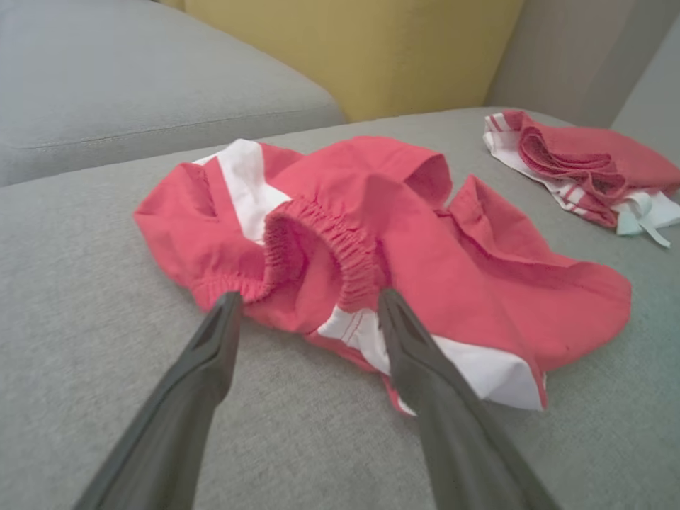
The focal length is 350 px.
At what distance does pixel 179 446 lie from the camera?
2.37 inches

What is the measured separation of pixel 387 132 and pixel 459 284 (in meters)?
0.319

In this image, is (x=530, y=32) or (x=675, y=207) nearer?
(x=675, y=207)

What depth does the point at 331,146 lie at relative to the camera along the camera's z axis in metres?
0.231

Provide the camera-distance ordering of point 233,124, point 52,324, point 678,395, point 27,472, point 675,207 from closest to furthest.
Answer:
1. point 27,472
2. point 52,324
3. point 678,395
4. point 675,207
5. point 233,124

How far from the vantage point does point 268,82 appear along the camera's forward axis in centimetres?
59.9

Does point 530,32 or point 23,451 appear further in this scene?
point 530,32

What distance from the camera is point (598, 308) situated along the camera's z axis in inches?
8.55

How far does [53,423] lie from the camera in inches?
5.12

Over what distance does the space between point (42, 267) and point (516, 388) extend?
0.259 m

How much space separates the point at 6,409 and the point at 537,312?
0.891ft

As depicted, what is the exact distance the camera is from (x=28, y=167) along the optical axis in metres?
0.387

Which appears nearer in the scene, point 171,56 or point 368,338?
point 368,338

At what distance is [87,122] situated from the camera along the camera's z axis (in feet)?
1.389

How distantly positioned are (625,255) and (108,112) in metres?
0.594

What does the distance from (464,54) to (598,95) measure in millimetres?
283

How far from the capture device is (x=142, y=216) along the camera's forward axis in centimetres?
19.0

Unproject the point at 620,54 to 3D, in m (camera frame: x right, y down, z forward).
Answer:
(0.496, -0.355, 0.646)

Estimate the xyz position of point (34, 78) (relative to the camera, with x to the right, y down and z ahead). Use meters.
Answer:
(-0.466, -0.272, 0.483)

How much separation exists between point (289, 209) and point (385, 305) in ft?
0.227

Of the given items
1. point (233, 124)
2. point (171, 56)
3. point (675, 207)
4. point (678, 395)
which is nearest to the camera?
point (678, 395)

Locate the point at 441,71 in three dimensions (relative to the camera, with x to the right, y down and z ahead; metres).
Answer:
(0.180, -0.327, 0.646)

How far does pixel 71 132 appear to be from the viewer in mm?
410
